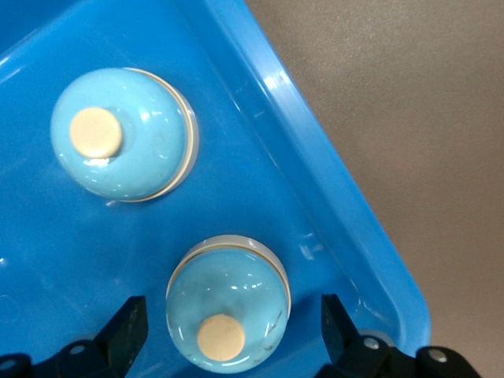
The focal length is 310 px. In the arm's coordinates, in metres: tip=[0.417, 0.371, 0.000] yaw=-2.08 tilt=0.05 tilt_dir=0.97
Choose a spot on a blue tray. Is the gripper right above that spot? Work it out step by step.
Blue tray: pixel (268, 180)
Where the gripper would land: (233, 301)
Offset right in the picture ≈ 0.020 m
Offset up in the picture ≈ 0.065 m
Picture right, in the arm's axes = (cos(yaw), sin(yaw)) = (cos(-2.08), sin(-2.08)) = (-0.487, -0.873)
Picture up, in the arm's axes = (-sin(yaw), cos(yaw)) = (0.873, -0.487)
Move = offset right * picture right + offset up * picture up = 0.020 * (-0.487, -0.873) + 0.065 * (0.873, -0.487) = (0.047, -0.049) m
Target = tip + move = (0.417, 0.371) + (0.047, -0.049) = (0.464, 0.322) m
Length of the move = sqrt(0.047^2 + (-0.049)^2) = 0.068 m
Lined up (within 0.02 m)? 0.068 >= 0.02, so no
